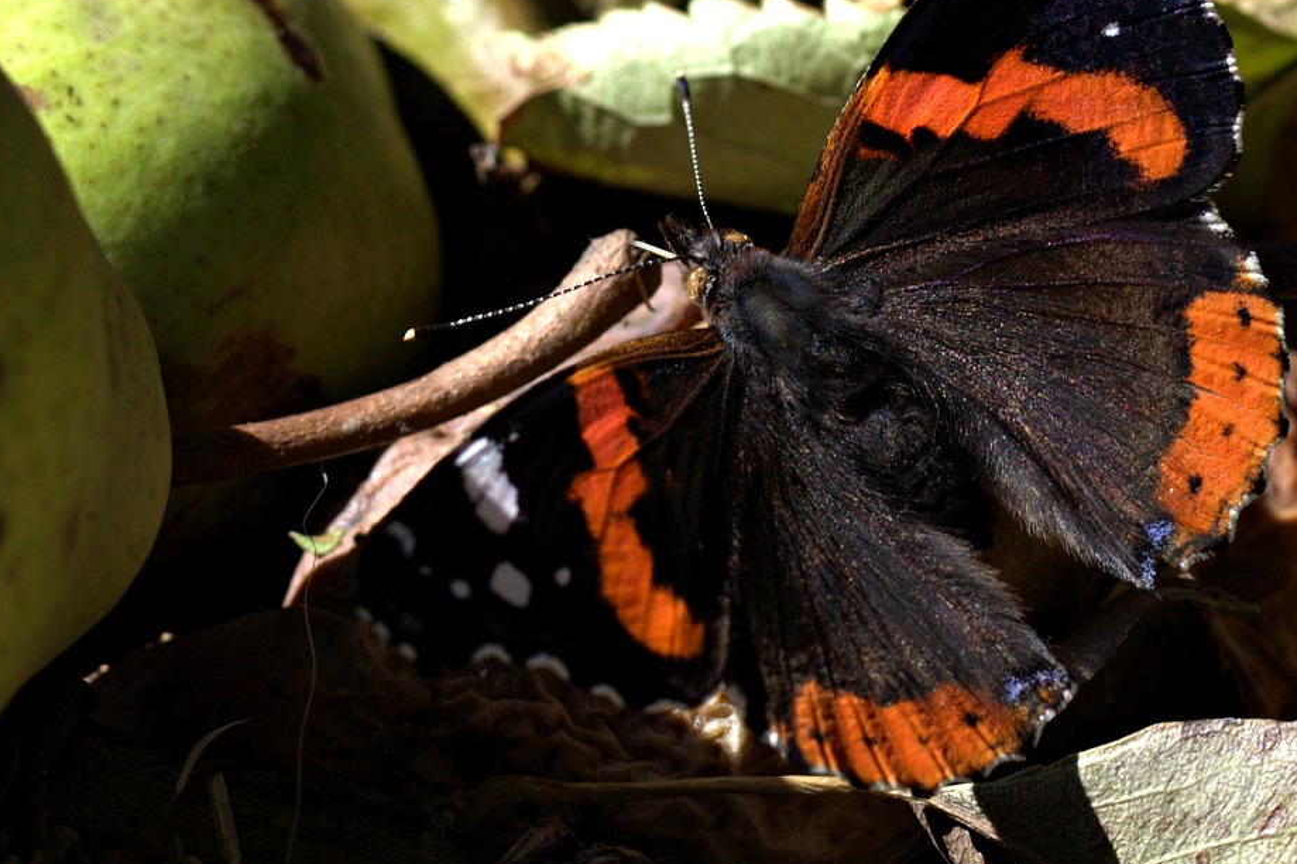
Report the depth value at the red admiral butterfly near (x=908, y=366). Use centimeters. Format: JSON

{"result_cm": 13.9}

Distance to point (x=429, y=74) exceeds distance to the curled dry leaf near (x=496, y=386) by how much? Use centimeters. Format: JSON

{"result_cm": 2.6}

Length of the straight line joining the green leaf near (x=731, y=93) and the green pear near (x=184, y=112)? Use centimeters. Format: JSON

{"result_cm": 3.3}

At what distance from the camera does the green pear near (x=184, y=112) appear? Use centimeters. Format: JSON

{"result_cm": 13.3}

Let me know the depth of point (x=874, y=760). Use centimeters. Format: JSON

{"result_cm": 12.7}

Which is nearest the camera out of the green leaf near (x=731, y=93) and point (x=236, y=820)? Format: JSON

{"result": "point (x=236, y=820)"}

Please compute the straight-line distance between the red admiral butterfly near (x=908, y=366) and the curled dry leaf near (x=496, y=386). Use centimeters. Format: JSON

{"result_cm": 2.2}

